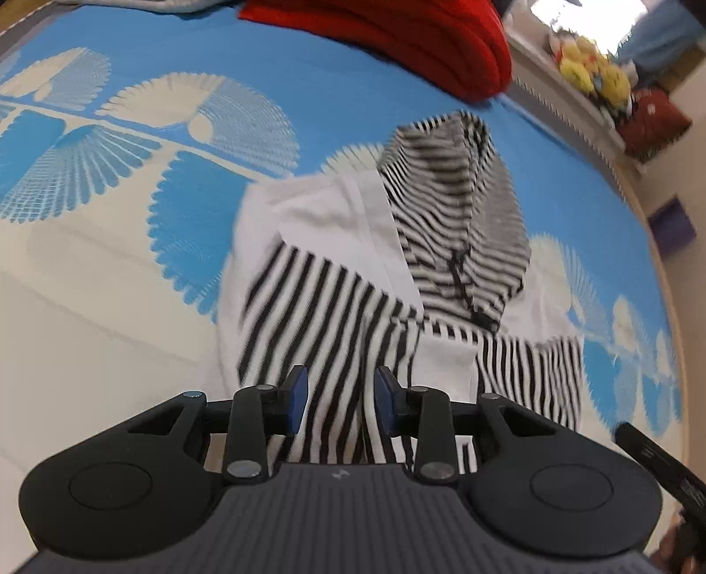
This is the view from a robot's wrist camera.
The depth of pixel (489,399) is 9cm.
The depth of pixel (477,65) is 49cm.
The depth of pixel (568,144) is 77cm.
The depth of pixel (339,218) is 32cm.
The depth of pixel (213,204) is 28cm.
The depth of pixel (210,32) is 40cm.
